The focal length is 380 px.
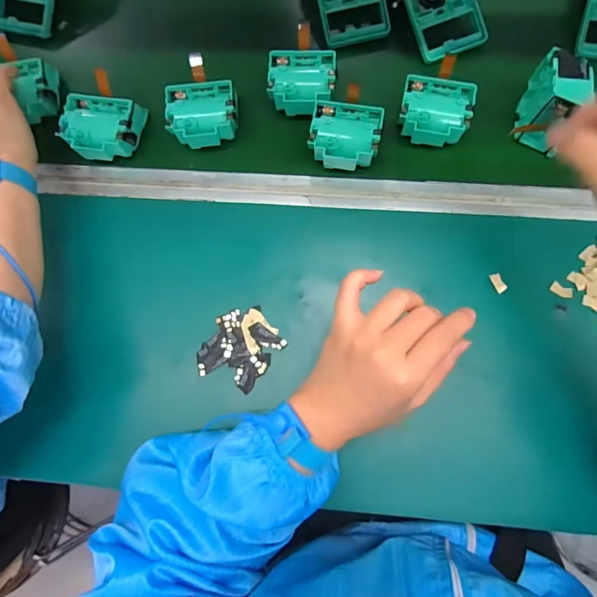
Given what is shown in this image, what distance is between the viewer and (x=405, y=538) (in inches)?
13.09

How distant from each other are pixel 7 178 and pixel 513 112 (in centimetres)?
52.6

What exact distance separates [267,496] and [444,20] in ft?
1.795

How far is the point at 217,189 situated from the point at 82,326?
0.210 metres

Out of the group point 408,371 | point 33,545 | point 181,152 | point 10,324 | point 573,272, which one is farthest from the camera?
point 33,545

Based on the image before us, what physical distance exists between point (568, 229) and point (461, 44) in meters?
0.248

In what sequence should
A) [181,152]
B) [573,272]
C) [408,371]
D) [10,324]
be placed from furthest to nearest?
1. [181,152]
2. [573,272]
3. [10,324]
4. [408,371]

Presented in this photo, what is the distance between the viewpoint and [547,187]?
0.394 m

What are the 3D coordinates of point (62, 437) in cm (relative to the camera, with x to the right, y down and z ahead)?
(-25.1, 14.8, 40.6)

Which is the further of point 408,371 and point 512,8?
point 512,8

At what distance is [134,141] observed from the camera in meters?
0.435

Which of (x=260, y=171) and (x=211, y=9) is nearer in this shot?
(x=260, y=171)

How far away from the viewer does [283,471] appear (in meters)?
0.291

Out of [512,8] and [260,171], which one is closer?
[260,171]

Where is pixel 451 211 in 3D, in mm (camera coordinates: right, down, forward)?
(164, -94, 409)

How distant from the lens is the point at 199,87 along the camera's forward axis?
423 mm

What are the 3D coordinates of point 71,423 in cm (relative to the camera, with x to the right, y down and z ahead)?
(-24.4, 13.5, 41.0)

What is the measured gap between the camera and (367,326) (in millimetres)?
275

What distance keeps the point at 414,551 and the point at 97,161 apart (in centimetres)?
50.9

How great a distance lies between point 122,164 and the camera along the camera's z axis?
0.446 m

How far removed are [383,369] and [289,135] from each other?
0.307 m

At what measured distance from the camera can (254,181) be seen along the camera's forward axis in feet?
1.419

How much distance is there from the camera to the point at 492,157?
0.415 meters
